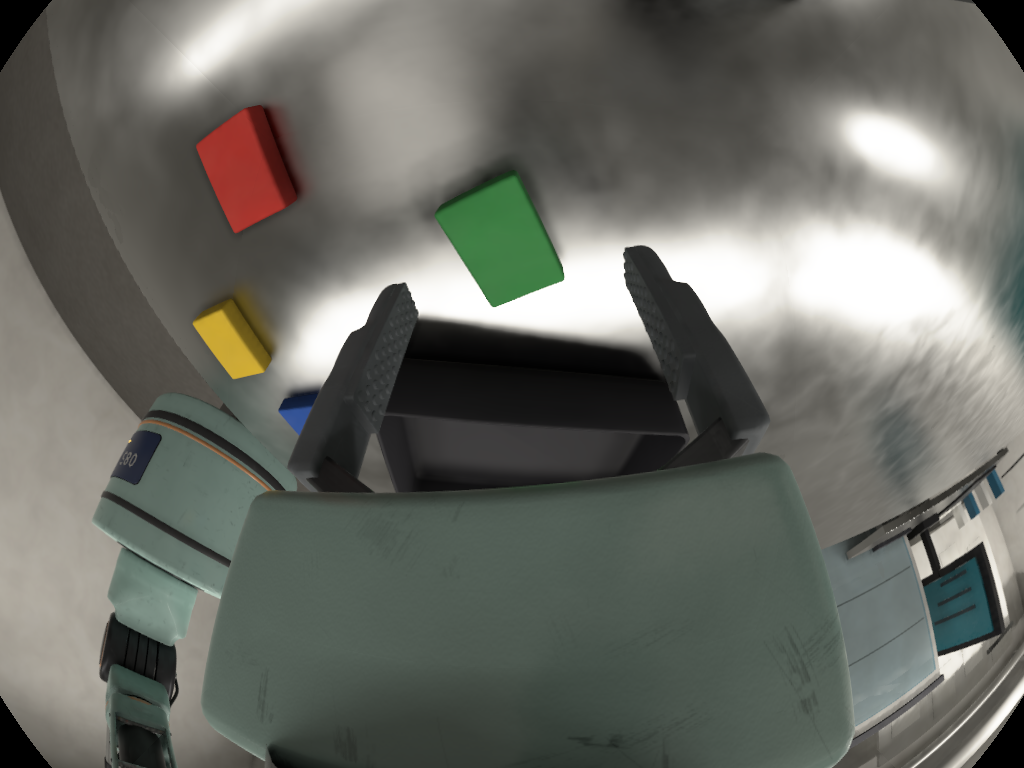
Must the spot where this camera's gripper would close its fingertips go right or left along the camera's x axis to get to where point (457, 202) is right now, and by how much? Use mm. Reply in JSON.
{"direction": "left", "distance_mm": 23}

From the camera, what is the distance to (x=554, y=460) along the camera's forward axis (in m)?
0.280

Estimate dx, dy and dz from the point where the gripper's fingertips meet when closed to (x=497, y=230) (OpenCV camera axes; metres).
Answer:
(-0.007, -0.025, 0.011)

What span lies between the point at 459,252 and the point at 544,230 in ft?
0.124

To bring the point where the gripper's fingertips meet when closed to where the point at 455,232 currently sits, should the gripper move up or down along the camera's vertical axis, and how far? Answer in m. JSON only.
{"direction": "up", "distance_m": 0.025}

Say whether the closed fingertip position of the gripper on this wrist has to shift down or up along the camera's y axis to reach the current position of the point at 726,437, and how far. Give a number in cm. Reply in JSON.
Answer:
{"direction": "down", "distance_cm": 4.9}

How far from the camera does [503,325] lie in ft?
0.632

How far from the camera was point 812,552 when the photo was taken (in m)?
0.028

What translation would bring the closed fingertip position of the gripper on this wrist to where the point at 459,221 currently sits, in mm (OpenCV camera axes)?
(-23, -28, 8)

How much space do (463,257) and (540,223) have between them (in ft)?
0.119

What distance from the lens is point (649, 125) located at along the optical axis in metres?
0.115

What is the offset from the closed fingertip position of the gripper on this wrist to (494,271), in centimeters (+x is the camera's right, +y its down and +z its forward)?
(-0.9, -1.1, 2.5)

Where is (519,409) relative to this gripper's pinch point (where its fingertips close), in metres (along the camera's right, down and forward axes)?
(0.003, 0.052, 0.058)

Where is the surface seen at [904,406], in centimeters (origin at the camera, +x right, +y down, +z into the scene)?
(45.7, 2.6, 24.0)

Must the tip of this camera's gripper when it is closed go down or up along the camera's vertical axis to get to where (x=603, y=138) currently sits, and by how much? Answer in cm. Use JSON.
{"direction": "up", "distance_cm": 6.2}

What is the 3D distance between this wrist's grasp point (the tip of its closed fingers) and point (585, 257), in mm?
52

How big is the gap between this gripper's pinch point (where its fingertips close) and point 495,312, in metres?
0.058

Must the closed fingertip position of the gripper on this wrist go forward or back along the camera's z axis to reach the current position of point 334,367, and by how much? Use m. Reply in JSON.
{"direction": "back", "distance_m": 0.031}

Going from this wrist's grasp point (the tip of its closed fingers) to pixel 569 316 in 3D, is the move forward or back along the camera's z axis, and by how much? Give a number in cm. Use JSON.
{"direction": "forward", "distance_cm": 5.8}

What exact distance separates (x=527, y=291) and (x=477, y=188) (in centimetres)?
5.2
